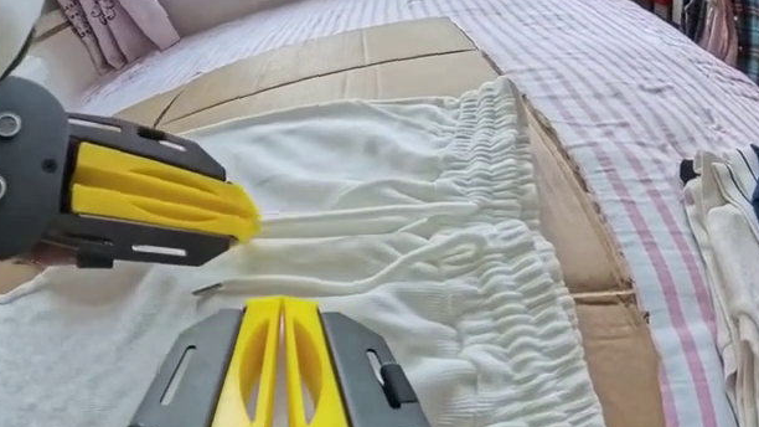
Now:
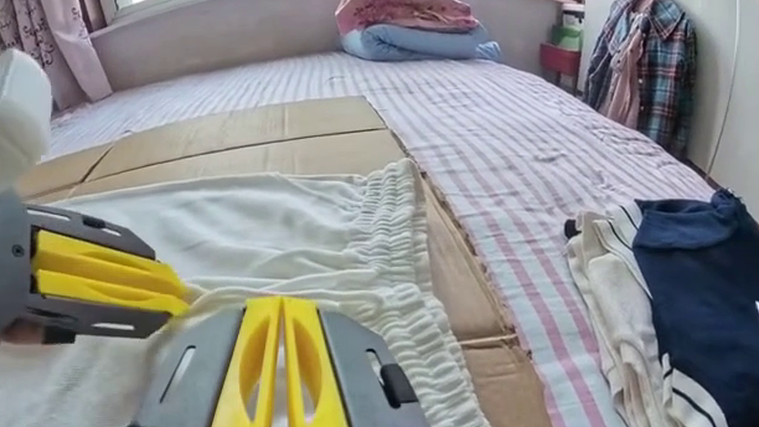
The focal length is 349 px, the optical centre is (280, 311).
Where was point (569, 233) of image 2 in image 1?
[686, 176]
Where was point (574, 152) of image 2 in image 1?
[681, 85]
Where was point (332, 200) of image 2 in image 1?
[421, 125]
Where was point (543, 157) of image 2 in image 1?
[649, 87]
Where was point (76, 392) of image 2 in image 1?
[143, 340]
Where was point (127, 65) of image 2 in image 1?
[191, 9]
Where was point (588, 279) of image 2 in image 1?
[707, 232]
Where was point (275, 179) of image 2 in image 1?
[356, 105]
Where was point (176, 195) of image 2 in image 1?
[250, 130]
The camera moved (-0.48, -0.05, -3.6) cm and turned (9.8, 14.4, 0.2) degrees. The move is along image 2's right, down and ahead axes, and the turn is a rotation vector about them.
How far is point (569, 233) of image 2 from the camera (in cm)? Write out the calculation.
Same point in image 1: (686, 176)
Lens distortion: too large to triangulate
Depth by eye ≈ 36.9 cm
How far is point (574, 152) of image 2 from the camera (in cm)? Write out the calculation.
Same point in image 1: (681, 85)
Lens distortion: too large to triangulate
Depth by eye ≈ 55.8 cm
